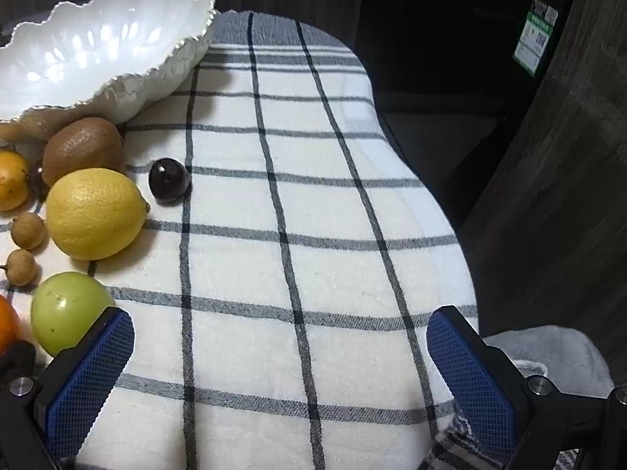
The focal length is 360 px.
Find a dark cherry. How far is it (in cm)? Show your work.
Position in the image: (168, 181)
Edge pixels: (169, 158), (169, 205)
Size in pixels = 205 - 158 = 47 px
Actual size ≈ 3.2 cm
Depth = focal length * actual size / size in pixels = 360 * 3.2 / 47 = 24.5 cm
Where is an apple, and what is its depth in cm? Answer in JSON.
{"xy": [70, 312], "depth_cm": 13.6}
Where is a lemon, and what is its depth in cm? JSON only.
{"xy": [96, 213], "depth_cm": 17.4}
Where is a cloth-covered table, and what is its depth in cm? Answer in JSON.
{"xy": [304, 212], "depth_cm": 23.3}
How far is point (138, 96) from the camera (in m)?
0.244
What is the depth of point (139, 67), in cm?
35.5
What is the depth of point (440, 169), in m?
0.564
